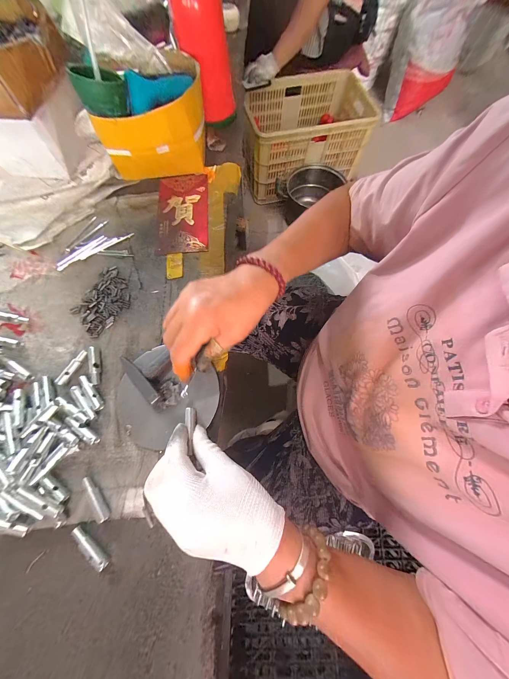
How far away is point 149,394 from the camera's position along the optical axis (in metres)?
0.261

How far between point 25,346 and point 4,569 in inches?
10.17

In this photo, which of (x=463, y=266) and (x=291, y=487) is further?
(x=291, y=487)

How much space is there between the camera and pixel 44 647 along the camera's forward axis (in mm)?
218

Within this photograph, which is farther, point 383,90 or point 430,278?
point 383,90

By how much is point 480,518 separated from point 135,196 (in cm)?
60.0

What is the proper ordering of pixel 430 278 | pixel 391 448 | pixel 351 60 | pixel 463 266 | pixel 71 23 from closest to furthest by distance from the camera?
pixel 463 266 → pixel 430 278 → pixel 391 448 → pixel 71 23 → pixel 351 60

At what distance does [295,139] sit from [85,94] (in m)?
0.911

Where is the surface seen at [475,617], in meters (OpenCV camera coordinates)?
(0.171, 0.215, 0.170)

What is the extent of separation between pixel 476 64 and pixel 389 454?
8.746 ft

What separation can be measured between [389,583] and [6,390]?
0.498 meters

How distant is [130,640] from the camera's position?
0.716ft

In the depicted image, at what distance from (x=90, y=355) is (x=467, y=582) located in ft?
1.478

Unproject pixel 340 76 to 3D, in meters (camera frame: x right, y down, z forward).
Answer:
(0.426, -1.302, 1.093)

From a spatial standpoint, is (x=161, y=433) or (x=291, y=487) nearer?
(x=161, y=433)

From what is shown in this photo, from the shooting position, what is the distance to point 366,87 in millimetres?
1423

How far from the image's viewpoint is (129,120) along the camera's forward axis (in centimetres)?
31.4

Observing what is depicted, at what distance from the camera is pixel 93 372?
0.291m

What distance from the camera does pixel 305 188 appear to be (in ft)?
3.631

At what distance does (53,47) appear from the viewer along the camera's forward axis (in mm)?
321

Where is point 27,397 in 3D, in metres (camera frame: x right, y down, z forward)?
(-0.296, 0.075, 0.287)

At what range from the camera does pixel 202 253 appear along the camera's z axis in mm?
351

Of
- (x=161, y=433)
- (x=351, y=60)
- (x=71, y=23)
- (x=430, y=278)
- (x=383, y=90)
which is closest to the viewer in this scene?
(x=430, y=278)
